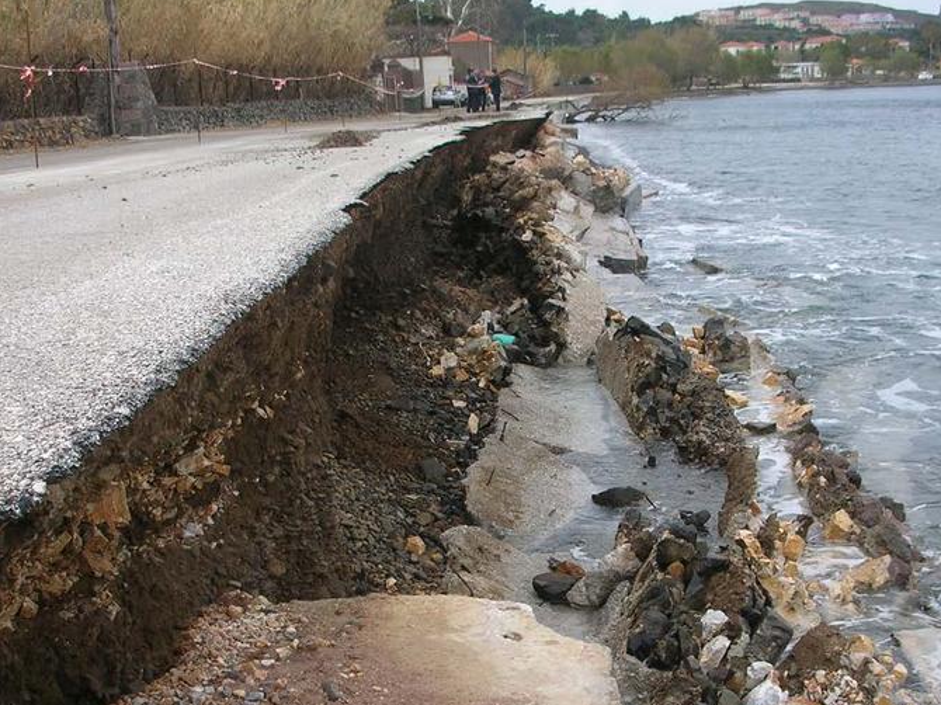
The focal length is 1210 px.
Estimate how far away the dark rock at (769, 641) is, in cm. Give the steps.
Endpoints: (783, 618), (756, 659)
Actual span ≈ 26.4 cm
Span in pixels = √((783 - 756)² + (659 - 618)²) = 49 px
Depth = focal length × actual span / span in pixels = 1210 × 26.4 / 49 = 651.9 cm
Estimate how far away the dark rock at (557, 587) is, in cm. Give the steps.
Endpoints: (531, 581), (578, 581)
Actual span ≈ 27.6 cm
Span in pixels = 578 - 531 = 47 px
Depth = focal length × actual span / span in pixels = 1210 × 27.6 / 47 = 710.6 cm
